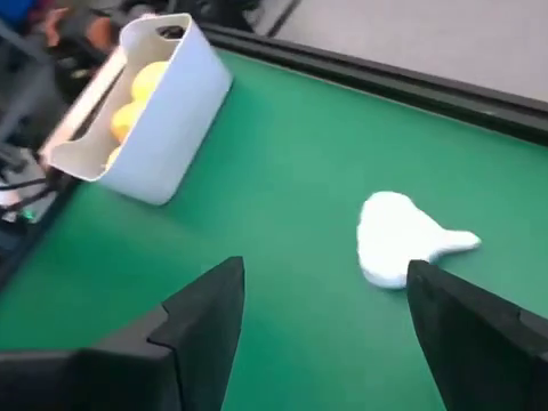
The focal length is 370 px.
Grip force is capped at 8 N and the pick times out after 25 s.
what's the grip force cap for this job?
The grip force cap is 8 N.
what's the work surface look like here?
It's a plain green surface with a dark edge.
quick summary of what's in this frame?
A dark gripper is over a green surface with a white bulb-shaped object with a tapered end, and a white bin holding yellow rounded items sits at the upper left.
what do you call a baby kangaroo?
A joey
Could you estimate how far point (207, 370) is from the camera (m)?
0.073
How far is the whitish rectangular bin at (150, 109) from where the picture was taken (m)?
0.353
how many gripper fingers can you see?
Two gripper fingers are visible.
